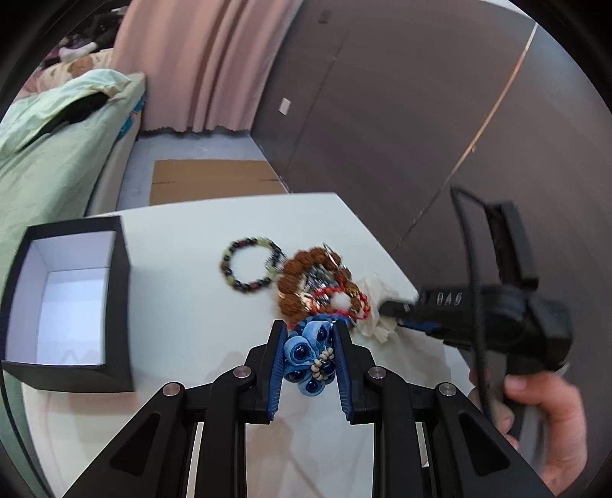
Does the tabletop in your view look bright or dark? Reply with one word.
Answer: Bright
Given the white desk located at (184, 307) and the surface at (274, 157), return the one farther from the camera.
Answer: surface at (274, 157)
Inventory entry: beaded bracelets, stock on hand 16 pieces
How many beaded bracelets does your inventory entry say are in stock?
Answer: The entry lists 16 pieces in stock.
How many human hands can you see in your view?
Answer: There is one human hand in view.
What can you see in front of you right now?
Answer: My gripper is holding a blue ornament with pearl-like beads over a white table with beaded bracelets and an open black box on it, while a hand holds a black device at the right and a bed and pink curtain are behind.
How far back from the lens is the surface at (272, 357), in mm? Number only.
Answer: 83
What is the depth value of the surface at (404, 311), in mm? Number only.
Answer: 185
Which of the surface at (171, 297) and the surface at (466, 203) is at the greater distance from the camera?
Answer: surface at (466, 203)
